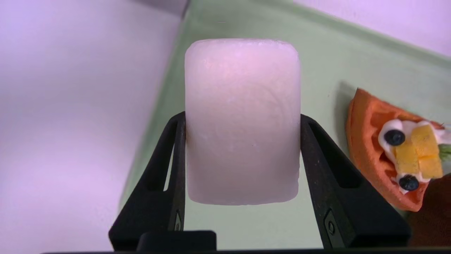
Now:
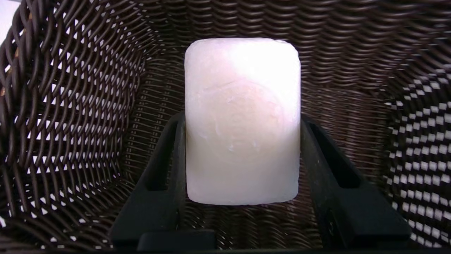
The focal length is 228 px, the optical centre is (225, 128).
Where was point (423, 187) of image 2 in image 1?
out of view
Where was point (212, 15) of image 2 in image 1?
out of view
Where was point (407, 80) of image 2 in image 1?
out of view
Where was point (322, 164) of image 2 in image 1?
on the gripper
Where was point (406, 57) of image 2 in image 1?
out of view
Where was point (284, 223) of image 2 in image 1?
out of view
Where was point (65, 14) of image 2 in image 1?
out of view
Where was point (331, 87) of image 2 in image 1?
out of view
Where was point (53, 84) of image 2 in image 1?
out of view
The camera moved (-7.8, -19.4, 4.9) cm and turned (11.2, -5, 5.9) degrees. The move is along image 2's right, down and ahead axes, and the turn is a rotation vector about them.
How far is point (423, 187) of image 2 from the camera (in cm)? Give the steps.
Match in image 1: out of view, so can't triangulate
Depth ≈ 16.7 cm
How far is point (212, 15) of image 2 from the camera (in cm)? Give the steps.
Match in image 1: out of view, so can't triangulate
Depth ≈ 17.1 cm
